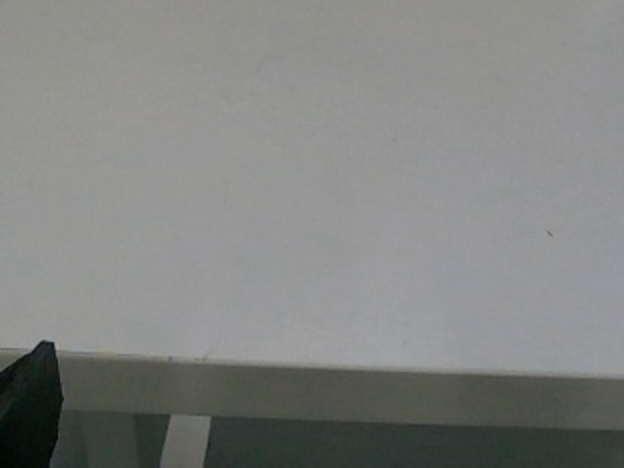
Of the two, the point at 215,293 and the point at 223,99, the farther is the point at 223,99.
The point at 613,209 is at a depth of 14.0 inches.
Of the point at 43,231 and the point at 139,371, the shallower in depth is the point at 139,371.
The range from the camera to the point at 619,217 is 13.8 inches.
